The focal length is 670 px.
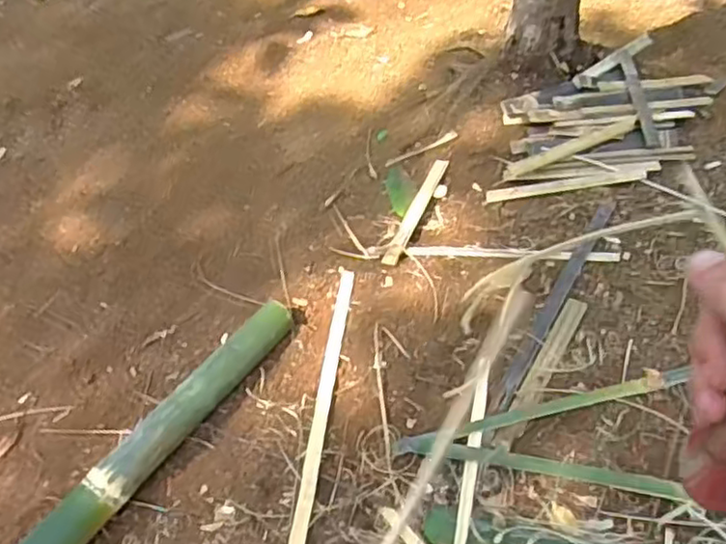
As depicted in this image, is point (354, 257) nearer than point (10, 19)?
Yes

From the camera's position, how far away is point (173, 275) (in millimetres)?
1153

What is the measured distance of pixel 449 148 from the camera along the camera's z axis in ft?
3.964

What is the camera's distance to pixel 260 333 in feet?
3.153

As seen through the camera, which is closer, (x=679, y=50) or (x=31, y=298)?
(x=31, y=298)

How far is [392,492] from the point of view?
2.739ft

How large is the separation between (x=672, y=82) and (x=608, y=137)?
0.217m

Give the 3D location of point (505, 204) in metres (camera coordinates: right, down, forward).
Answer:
(0.239, -0.114, 1.118)

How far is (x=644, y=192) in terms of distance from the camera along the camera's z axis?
3.491 ft

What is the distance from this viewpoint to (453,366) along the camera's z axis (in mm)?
939

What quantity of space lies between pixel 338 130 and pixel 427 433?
28.14 inches

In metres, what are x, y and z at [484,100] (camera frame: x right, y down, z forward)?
(0.224, -0.317, 1.236)

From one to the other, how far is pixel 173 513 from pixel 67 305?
0.457 metres

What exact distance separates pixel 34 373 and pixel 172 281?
248mm

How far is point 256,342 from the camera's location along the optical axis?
3.140 ft

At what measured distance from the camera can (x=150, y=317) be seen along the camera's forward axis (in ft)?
3.594

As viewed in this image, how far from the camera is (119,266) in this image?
118.3 centimetres

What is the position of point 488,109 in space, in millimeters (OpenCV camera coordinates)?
(229, -297, 1221)

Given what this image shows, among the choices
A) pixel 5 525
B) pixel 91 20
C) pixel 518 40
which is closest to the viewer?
pixel 5 525

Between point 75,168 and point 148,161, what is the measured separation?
159mm

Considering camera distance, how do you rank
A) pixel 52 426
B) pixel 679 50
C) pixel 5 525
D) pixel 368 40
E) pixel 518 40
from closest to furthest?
1. pixel 5 525
2. pixel 52 426
3. pixel 518 40
4. pixel 679 50
5. pixel 368 40

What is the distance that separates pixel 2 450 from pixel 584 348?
0.809 m

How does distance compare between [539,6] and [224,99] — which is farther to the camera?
[224,99]
